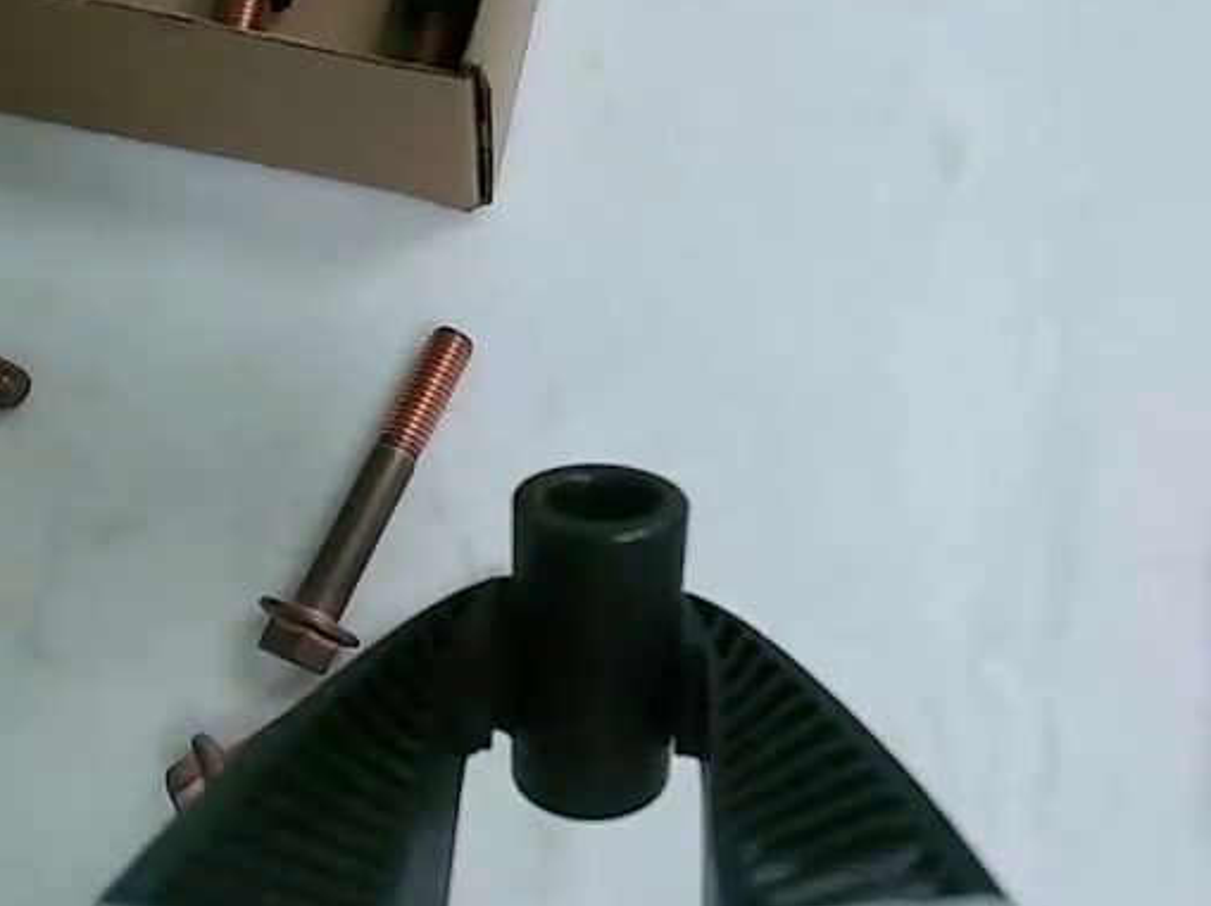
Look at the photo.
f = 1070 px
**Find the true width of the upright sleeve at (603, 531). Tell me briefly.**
In reality, the upright sleeve at (603, 531) is 0.8 inches wide.

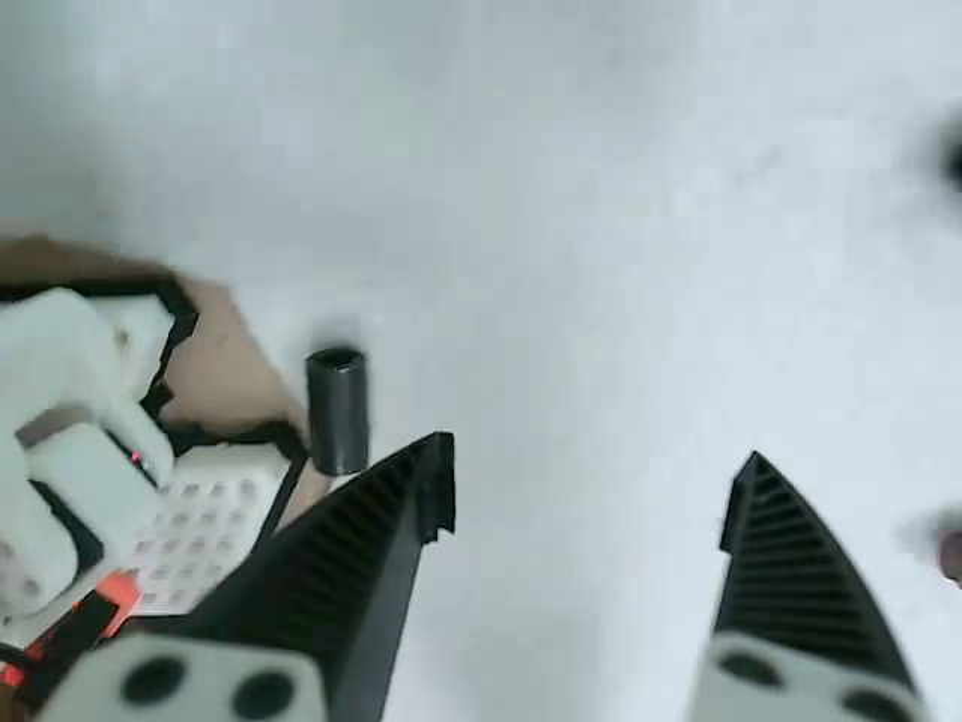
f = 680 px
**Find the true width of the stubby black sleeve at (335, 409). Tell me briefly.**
In reality, the stubby black sleeve at (335, 409) is 0.6 inches wide.

